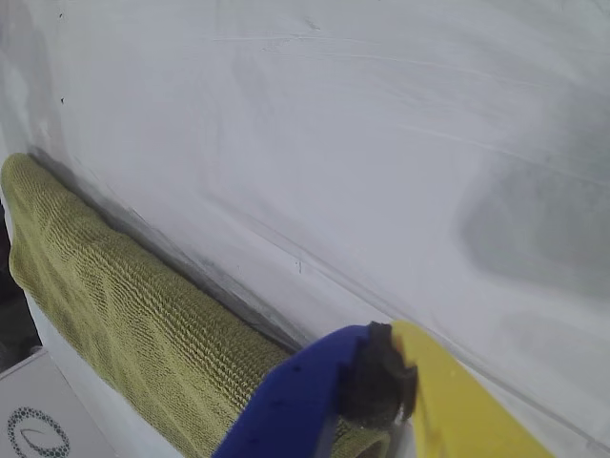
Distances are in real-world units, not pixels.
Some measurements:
Work out how far the spot at pixel <503, 172> is from the spot at pixel <73, 392>.
Best guess: 0.800 meters.

Is the spot at pixel <186, 41> nearer to the point the photo was taken from than the spot at pixel <174, 300>? Reply YES or NO.
YES

Is the camera closer to the spot at pixel <461, 309> than to the spot at pixel <503, 172>? Reply YES or NO.
NO

Is the spot at pixel <214, 287> or the spot at pixel <229, 43> the nearer one?
The spot at pixel <229, 43> is closer to the camera.

Depth reading at the spot at pixel <73, 392>?
It's about 0.826 meters away.

How far does the spot at pixel <214, 287> sit from the spot at pixel <229, 43>?
~0.124 meters

Give me the direct distance from the spot at pixel <186, 41> to the spot at pixel <461, 309>.
Best guess: 0.154 meters.

